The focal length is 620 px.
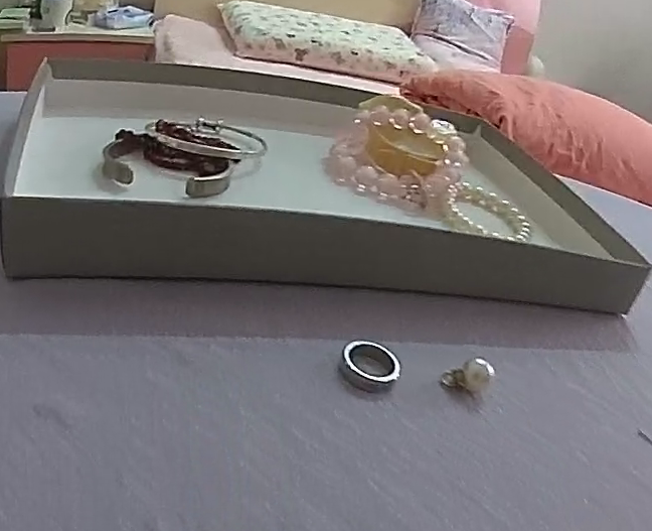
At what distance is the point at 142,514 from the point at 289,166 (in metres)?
0.252

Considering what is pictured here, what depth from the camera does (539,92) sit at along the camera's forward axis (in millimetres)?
1410

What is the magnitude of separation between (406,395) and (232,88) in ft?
0.886

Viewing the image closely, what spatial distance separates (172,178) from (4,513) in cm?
20.8

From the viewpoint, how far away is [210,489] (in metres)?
0.161

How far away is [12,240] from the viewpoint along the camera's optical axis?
206mm

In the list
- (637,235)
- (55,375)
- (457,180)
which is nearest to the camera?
(55,375)

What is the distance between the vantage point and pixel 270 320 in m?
0.233

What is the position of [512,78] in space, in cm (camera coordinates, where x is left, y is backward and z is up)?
(-48.3, -149.5, 49.5)

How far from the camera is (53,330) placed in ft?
0.645

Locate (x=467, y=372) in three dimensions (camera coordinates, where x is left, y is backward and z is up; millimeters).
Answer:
(-54, -229, -38)

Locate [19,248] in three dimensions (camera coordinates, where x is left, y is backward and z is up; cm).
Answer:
(11.1, -20.8, 1.0)

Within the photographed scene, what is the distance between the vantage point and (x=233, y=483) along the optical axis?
16.5 cm

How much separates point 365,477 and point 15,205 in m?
0.150

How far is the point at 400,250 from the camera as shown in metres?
0.262

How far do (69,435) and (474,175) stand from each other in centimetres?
36.6

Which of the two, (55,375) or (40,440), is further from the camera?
(55,375)

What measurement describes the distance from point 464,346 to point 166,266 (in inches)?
4.98

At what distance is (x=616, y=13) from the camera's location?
8.433 ft

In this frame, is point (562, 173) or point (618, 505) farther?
point (562, 173)

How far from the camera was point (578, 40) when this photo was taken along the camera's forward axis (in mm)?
2607

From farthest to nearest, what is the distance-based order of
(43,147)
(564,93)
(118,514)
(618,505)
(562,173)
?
(564,93)
(562,173)
(43,147)
(618,505)
(118,514)

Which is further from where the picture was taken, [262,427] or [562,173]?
[562,173]
